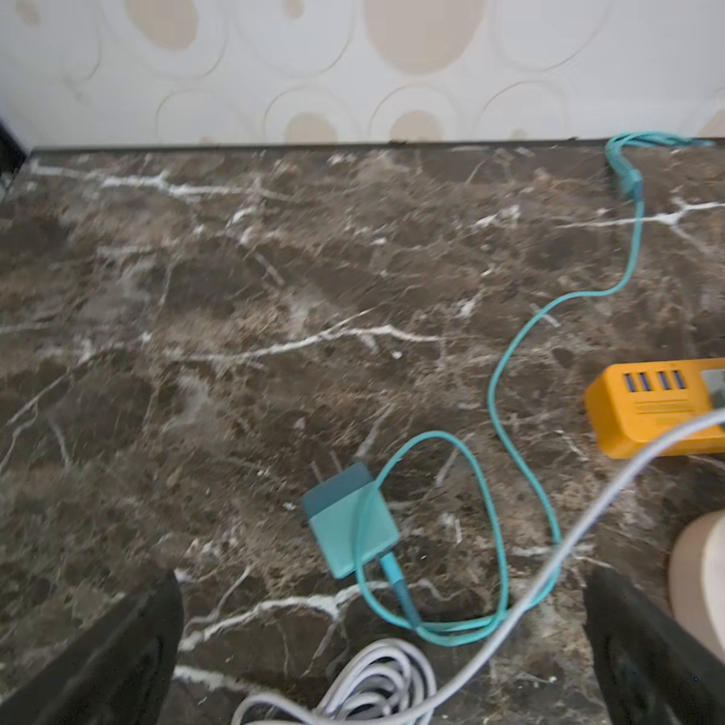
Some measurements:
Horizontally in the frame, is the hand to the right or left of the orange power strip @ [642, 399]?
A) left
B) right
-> A)
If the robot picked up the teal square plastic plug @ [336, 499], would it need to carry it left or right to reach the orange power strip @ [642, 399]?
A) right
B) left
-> A)
